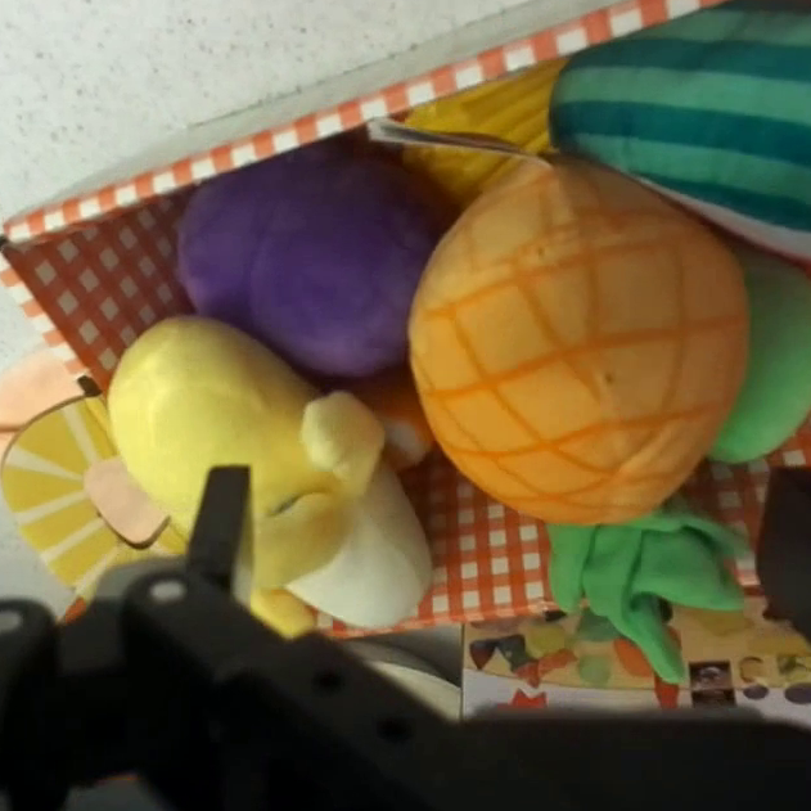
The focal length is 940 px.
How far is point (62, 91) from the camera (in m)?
0.316
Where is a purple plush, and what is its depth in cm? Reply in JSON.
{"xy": [309, 233], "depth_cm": 25.6}
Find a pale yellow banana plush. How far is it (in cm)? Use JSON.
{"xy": [212, 406], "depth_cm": 24.5}
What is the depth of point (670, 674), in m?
0.285
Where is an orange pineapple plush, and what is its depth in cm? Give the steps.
Location: (577, 316)
Opposite edges: (480, 488), (667, 203)
Size in the image = √((667 - 480)² + (488 - 203)²) = 341 px
True size ≈ 8.0 cm
Depth = focal length × true size / size in the image = 940 × 8.0 / 341 = 22.1 cm
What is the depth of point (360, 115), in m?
0.201
